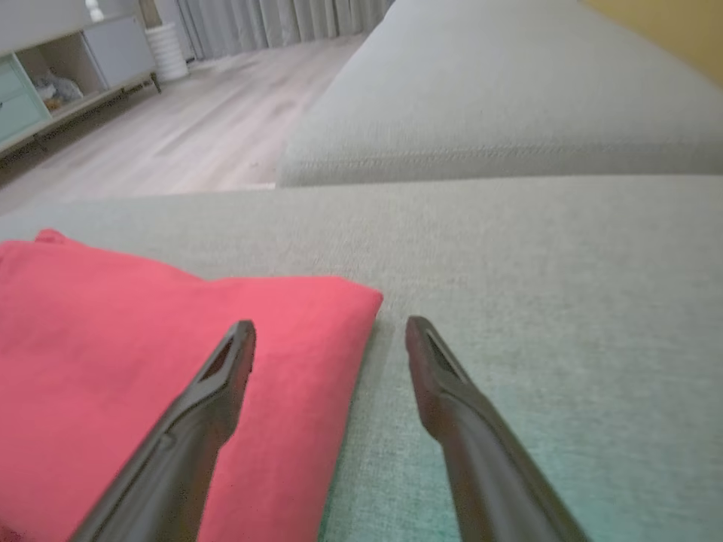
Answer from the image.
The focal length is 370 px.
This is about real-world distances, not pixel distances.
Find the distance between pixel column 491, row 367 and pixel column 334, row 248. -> 11.8 cm
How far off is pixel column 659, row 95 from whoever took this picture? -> 43.5 cm
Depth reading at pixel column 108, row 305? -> 14.8 cm
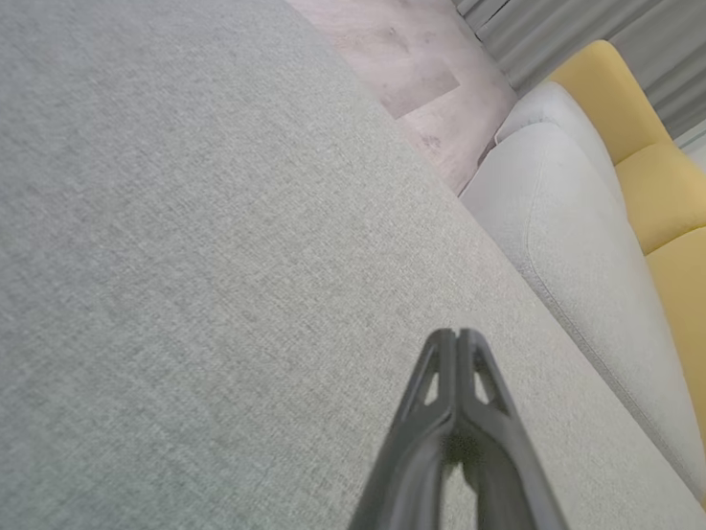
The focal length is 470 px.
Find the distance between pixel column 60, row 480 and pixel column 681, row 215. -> 184.7 cm
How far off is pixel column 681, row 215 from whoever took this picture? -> 148.2 cm
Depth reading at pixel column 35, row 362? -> 13.2 cm
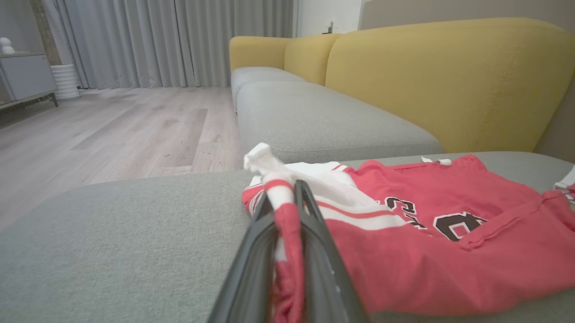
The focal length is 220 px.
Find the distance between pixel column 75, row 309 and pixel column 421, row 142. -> 73.6 cm
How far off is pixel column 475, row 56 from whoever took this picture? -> 58.2 cm
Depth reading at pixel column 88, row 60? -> 273.5 cm
